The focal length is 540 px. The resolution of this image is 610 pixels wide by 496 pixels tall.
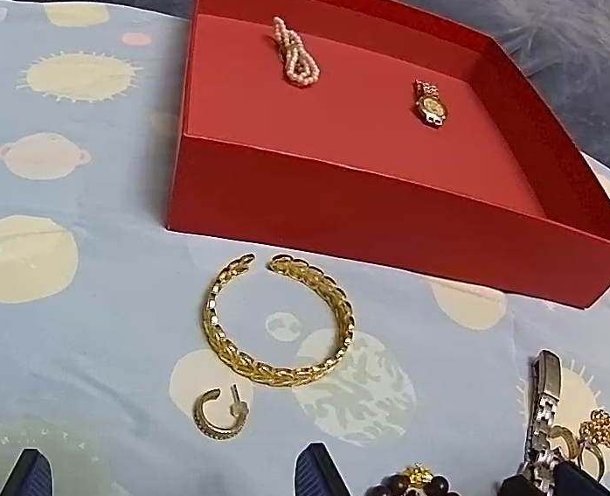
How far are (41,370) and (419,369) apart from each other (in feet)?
0.48

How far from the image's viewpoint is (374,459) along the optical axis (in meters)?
0.18

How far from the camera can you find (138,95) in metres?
0.28

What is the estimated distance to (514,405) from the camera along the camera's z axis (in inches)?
8.80

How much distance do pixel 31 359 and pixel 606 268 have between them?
10.84 inches

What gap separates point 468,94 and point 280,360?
0.32 meters

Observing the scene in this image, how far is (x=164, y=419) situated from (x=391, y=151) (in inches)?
8.58

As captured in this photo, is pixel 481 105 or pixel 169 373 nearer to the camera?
pixel 169 373

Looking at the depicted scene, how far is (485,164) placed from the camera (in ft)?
1.17

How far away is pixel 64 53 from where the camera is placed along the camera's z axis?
0.30 meters

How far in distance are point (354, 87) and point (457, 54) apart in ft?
0.41

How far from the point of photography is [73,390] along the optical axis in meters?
0.16

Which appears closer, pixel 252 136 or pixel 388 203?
pixel 388 203

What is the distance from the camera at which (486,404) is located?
218mm

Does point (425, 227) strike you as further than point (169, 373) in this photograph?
Yes

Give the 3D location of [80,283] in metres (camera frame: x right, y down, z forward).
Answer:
(-0.083, 0.012, 0.189)

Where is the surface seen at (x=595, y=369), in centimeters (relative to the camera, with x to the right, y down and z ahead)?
(16.2, 5.8, 26.1)

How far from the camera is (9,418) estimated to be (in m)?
0.14

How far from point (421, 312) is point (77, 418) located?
0.15 m

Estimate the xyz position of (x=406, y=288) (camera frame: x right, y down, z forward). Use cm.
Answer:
(4.7, 1.7, 24.6)

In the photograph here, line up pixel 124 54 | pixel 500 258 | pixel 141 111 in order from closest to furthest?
pixel 500 258
pixel 141 111
pixel 124 54

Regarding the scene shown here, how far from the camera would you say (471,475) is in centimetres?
19.2

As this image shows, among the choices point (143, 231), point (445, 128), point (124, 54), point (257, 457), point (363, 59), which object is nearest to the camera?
point (257, 457)
